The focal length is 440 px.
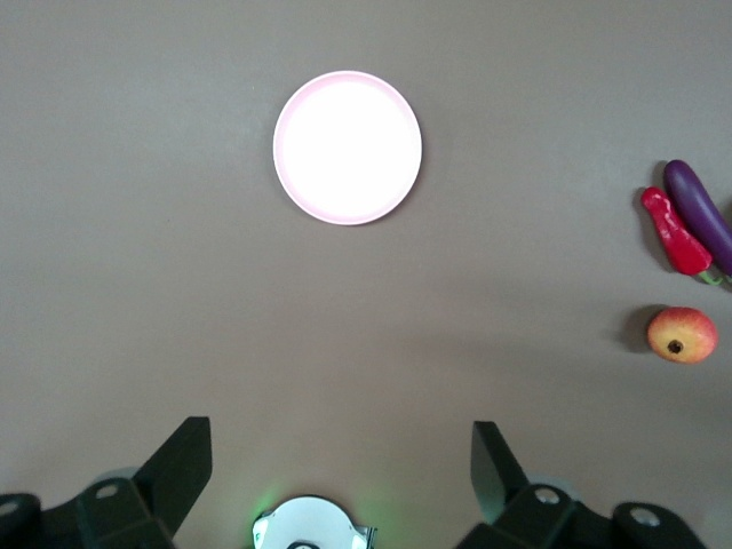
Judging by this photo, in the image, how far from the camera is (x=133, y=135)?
61.9 centimetres

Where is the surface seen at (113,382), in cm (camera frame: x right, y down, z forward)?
(-40.3, 16.3, 69.4)

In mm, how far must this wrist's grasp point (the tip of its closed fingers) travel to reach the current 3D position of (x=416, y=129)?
499

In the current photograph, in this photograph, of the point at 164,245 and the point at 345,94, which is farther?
the point at 164,245

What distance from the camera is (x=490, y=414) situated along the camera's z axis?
0.681m

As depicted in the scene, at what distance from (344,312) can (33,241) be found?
47.5cm

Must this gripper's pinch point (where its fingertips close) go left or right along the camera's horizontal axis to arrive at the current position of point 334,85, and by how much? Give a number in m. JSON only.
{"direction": "left", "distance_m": 0.036}

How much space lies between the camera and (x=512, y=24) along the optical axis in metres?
0.576

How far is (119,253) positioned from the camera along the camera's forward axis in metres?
0.653

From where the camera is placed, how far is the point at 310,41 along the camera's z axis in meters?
0.588

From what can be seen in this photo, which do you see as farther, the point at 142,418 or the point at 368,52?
the point at 142,418

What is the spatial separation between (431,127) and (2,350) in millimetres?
738

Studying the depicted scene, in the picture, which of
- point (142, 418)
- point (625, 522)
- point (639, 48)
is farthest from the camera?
point (142, 418)

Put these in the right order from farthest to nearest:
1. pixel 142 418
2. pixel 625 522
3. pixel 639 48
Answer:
pixel 142 418 > pixel 639 48 > pixel 625 522

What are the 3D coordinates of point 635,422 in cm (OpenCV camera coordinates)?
(40.9, 22.0, 67.7)

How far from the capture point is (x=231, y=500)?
0.726 m

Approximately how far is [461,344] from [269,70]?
0.473m

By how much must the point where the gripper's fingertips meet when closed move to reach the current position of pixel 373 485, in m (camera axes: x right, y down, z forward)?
(0.016, 0.270, 0.548)

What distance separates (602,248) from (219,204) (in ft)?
1.808

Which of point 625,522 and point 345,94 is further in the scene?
point 345,94

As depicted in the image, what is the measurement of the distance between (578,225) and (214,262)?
0.526 meters

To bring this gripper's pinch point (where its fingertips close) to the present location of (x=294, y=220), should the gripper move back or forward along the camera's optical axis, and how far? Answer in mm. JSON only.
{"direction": "forward", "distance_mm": 470}

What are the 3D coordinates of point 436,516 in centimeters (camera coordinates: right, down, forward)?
(10.9, 38.7, 71.9)

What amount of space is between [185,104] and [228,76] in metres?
0.071

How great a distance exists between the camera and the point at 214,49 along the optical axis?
1.948 ft

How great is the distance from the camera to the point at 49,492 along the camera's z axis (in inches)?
28.97

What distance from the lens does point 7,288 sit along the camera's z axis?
2.197ft
